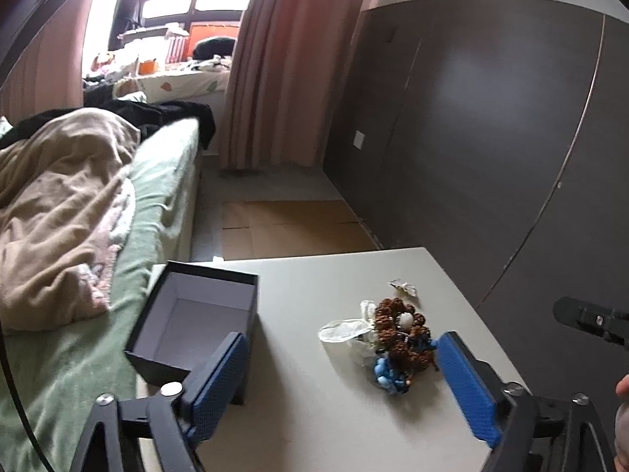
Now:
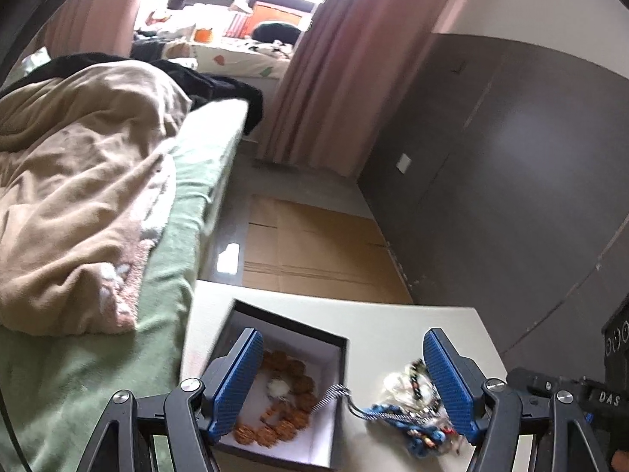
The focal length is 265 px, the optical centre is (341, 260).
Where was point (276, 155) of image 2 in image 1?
[239, 162]
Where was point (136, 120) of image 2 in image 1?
[94, 157]
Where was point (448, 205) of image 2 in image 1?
[404, 167]
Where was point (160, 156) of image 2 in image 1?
[119, 181]
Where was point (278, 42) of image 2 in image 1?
[217, 57]
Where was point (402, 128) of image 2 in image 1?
[351, 107]
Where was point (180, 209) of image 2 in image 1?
[140, 219]
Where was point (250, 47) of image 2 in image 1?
[193, 68]
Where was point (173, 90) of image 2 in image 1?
[121, 124]
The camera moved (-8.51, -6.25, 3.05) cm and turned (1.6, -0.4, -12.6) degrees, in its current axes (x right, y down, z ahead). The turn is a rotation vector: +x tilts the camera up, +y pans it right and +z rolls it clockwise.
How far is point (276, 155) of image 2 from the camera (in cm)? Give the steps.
In image 1: (239, 162)
Lens distortion: too large to triangulate
Depth ≈ 139.3 cm
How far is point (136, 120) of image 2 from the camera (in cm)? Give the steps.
In image 1: (94, 157)
Lens distortion: too large to triangulate
Depth ≈ 29.9 cm
